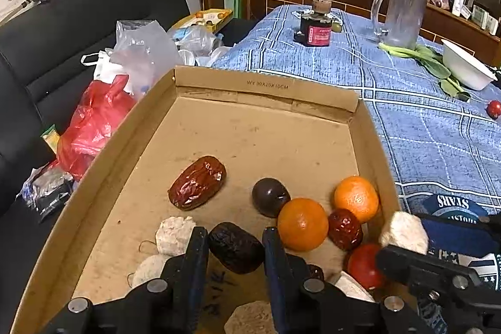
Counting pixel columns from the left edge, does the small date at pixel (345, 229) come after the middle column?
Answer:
yes
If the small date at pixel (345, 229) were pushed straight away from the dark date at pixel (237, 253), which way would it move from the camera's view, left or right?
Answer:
right
